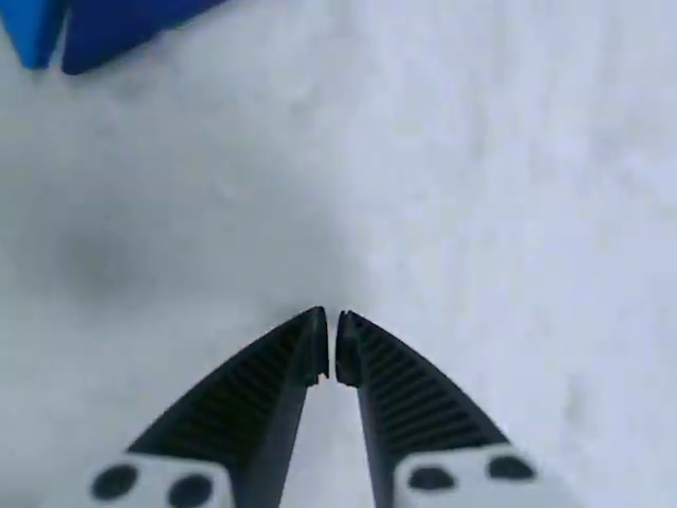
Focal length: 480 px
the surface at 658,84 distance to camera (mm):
105
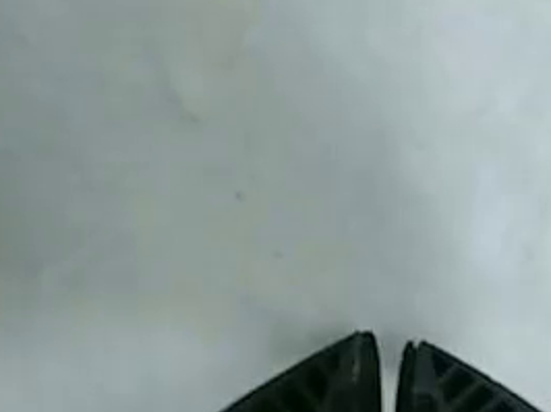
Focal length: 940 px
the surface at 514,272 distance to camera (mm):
120
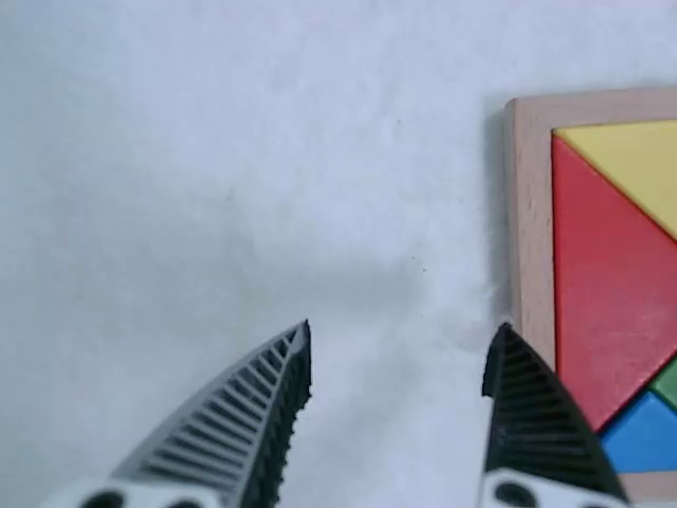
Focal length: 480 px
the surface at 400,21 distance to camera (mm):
133
